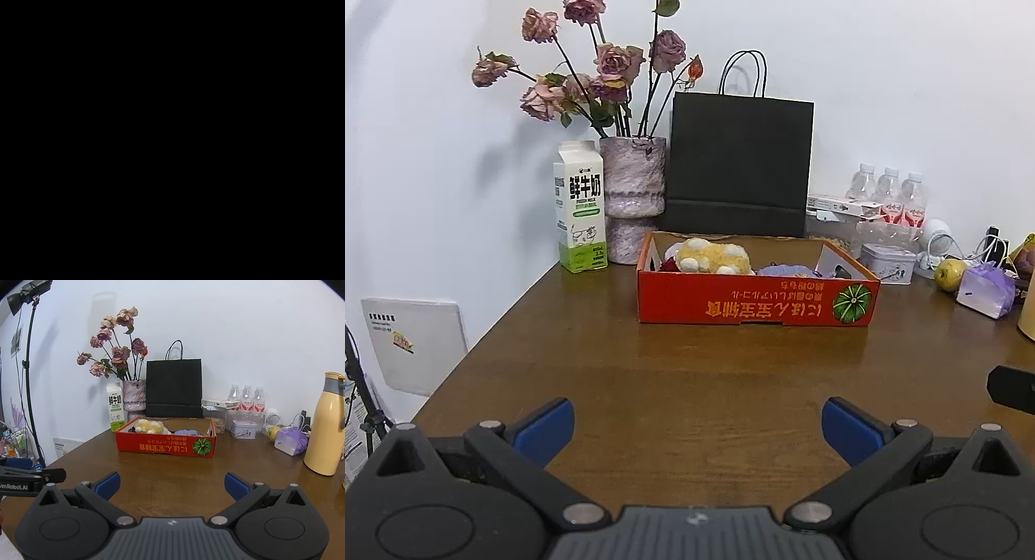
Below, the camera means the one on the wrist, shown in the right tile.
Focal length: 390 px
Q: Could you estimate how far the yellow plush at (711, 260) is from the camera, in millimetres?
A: Roughly 520 millimetres.
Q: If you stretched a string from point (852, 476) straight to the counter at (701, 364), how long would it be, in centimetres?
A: Looks like 35.1 centimetres.
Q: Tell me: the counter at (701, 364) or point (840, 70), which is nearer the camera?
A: Closer: the counter at (701, 364)
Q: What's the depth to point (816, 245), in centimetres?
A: 69.7 centimetres from the camera.
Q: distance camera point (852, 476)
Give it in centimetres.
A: The depth is 6.8 centimetres.
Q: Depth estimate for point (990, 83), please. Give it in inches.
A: The depth is 25.7 inches.
